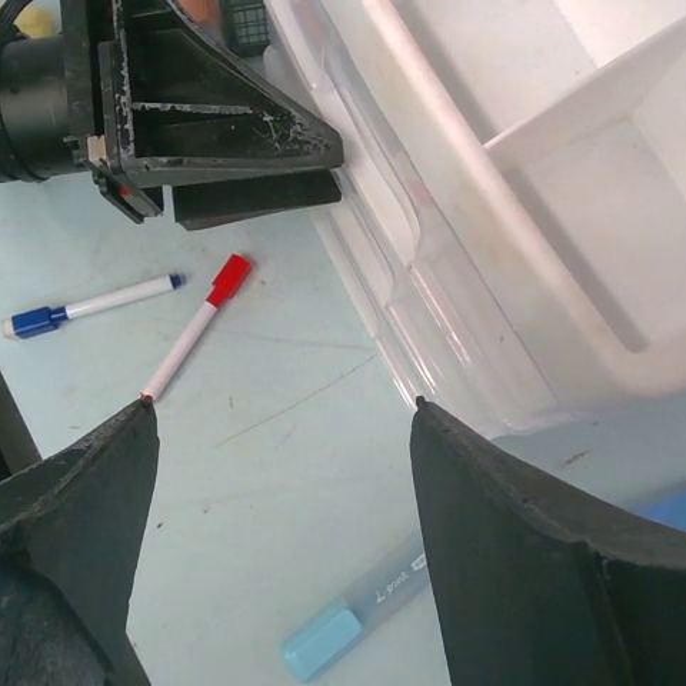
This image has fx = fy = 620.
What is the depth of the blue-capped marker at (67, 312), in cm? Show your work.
Physical size ≈ 11.3 cm
Endpoints: (3, 332), (182, 277)
Size in pixels = √((182 − 3)² + (332 − 277)²) = 187 px
Distance from the camera = focal length × physical size ÷ size in pixels = 620 × 11.3 ÷ 187 = 37.5 cm
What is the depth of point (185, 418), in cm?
36.5
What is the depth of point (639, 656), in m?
0.058
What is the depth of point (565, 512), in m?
0.082
